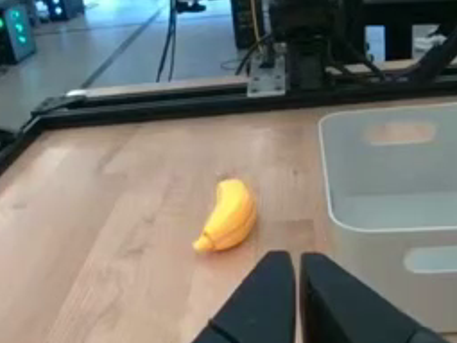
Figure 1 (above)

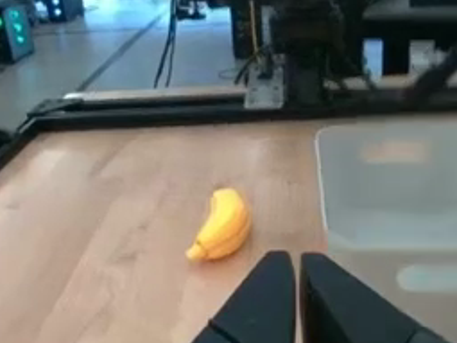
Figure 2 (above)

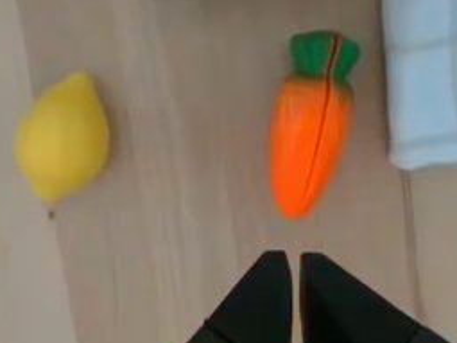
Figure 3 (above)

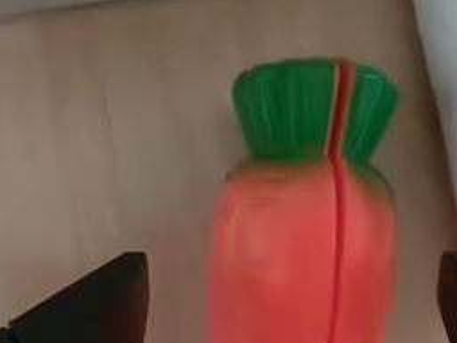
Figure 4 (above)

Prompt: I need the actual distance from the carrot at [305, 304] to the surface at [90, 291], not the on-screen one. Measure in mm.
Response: 37

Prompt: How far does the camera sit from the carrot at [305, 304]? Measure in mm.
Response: 101

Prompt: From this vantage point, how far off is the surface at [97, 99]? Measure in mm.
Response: 136

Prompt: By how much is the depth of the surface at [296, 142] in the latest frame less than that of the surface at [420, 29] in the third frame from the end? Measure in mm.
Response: 915

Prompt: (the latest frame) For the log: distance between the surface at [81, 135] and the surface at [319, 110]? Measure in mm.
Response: 58

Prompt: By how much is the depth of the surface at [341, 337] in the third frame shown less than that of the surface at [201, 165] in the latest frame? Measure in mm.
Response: 61

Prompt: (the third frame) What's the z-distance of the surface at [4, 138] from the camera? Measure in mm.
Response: 302

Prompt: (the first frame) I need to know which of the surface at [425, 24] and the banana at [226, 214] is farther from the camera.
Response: surface at [425, 24]

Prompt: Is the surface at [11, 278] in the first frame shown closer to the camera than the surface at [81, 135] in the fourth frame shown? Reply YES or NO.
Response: NO

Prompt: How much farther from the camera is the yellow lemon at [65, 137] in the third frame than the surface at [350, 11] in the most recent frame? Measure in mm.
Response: 120

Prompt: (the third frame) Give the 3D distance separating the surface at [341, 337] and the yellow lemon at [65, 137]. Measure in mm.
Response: 213

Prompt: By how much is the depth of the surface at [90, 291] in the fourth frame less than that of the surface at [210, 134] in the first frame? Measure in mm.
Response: 613

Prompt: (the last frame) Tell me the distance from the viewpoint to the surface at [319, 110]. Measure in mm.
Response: 106

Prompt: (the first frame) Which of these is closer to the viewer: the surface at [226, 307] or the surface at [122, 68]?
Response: surface at [226, 307]

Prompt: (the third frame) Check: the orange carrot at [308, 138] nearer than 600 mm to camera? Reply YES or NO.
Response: YES

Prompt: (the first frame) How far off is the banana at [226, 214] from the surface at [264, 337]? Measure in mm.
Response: 394

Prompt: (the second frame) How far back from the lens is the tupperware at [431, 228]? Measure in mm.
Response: 471

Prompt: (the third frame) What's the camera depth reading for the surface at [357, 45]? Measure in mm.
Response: 274

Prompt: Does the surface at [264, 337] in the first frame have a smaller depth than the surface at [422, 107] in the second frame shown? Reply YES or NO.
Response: YES

